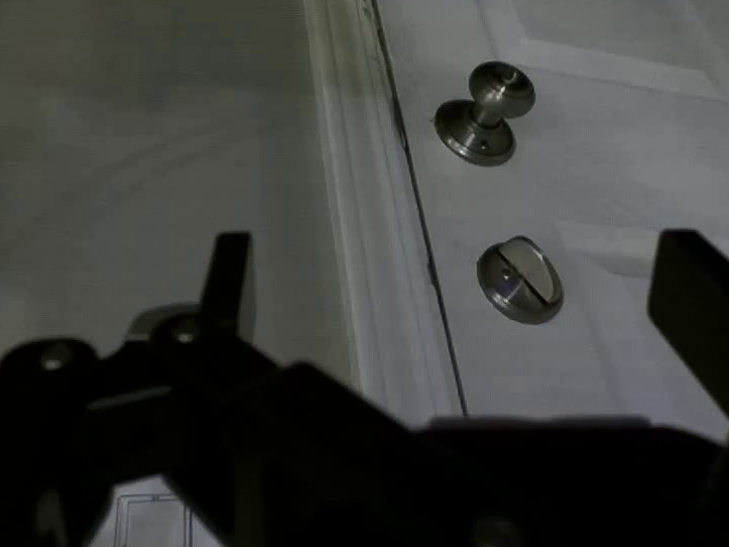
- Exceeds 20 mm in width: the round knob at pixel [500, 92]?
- Yes
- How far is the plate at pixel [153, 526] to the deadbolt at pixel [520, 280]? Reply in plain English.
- 285 mm or so.
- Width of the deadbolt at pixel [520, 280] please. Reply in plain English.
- About 48 mm, judging by the image.
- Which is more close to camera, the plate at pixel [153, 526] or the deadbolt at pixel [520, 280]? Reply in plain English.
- The nearer one is the plate.
